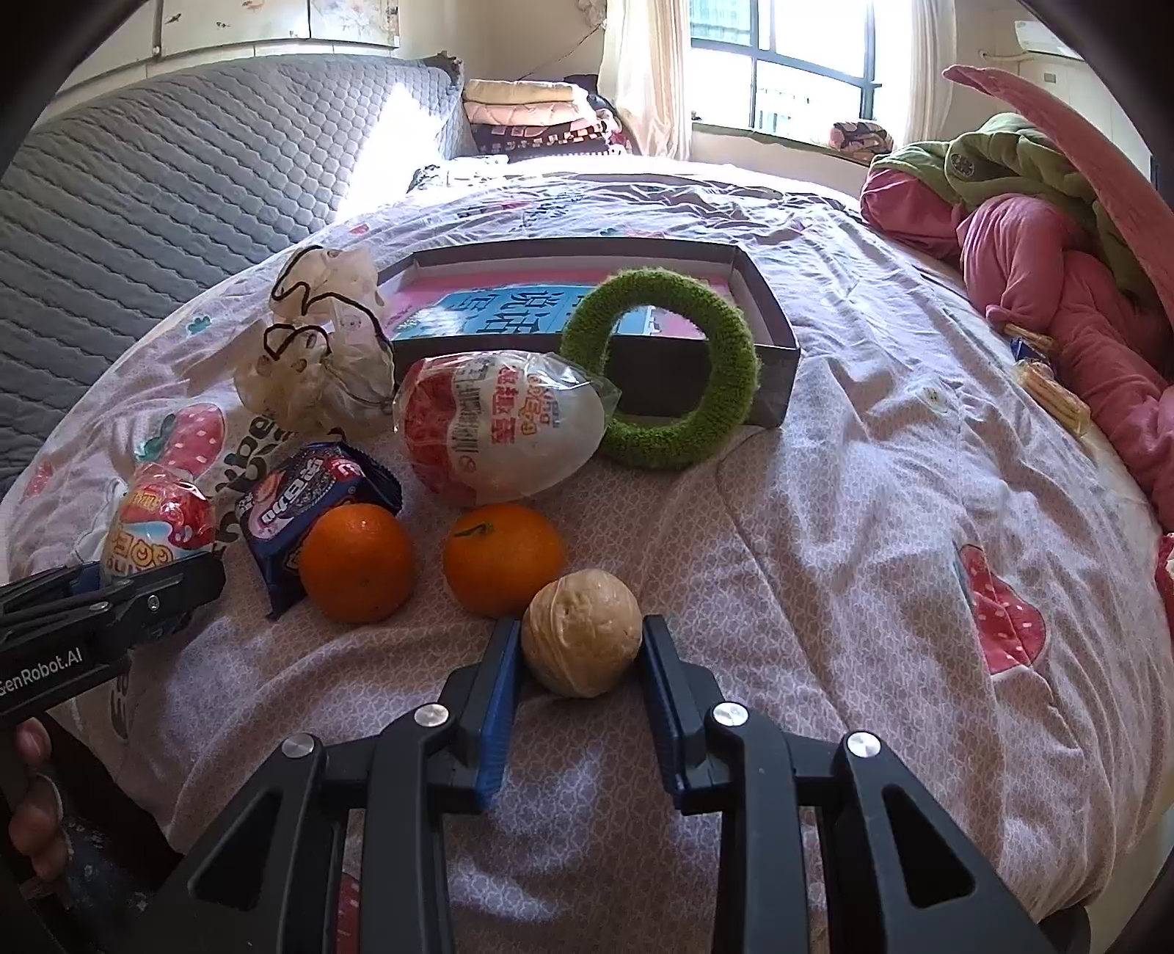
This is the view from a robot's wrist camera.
width (the tan walnut seen at column 581, row 641):
0.03 meters
distance from the blue cookie packet seen at column 309, row 499 to the beige scrunchie seen at column 316, row 368:
0.07 meters
depth reading for the beige scrunchie seen at column 316, row 368:
0.17 meters
the tan walnut seen at column 581, row 641 to the shallow dark box seen at column 779, row 368 straight line:
0.14 meters
